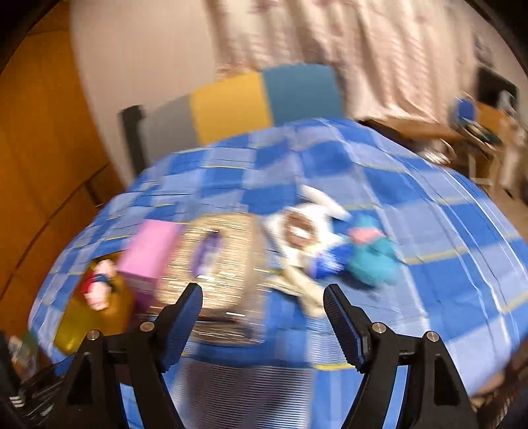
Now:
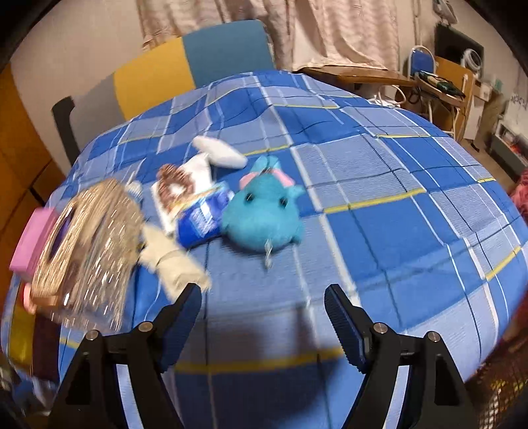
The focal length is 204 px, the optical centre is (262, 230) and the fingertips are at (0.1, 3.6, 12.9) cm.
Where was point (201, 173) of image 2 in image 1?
[323, 223]
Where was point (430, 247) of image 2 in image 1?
[467, 289]
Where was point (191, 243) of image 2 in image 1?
[320, 277]
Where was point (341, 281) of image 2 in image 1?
[416, 307]
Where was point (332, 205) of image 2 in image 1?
[409, 257]
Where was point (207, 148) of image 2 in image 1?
[322, 201]
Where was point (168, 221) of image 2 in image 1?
[296, 256]
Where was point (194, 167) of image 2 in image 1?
[316, 216]
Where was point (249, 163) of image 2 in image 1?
[352, 218]
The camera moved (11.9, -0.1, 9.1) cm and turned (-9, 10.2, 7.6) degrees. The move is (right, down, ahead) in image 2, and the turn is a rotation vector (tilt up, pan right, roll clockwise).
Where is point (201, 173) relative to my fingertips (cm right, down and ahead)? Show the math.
In image 1: (323, 223)
Lens distortion: too large to triangulate
Estimated depth ≈ 25.9 cm
Right of the camera ≈ -8.3 cm
Down from the camera ≈ -7.8 cm
From the fingertips = (right, down, depth) - fingertips = (-8.3, -7.8, 25.9) - (0.1, 3.6, 12.9) = (-8.4, -11.4, 13.0) cm
Is that point where the fingertips would close? no
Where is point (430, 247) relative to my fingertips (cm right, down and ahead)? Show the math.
In image 1: (467, 289)
Lens distortion: too large to triangulate
Estimated depth ≈ 17.1 cm
Right of the camera ≈ 18.9 cm
Down from the camera ≈ 1.8 cm
From the fingertips = (right, down, depth) - fingertips = (18.9, 1.8, 17.1) - (0.1, 3.6, 12.9) = (18.8, -1.8, 4.2) cm
Is that point where the fingertips would close? no
